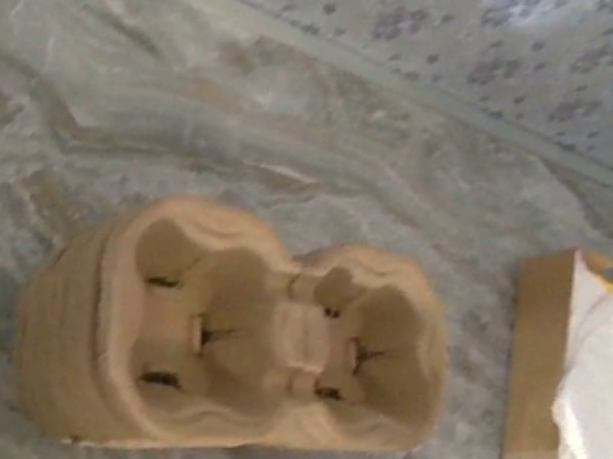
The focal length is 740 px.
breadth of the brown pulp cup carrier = 0.105 m
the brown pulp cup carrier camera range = 0.358 m
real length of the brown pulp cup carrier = 0.232 m
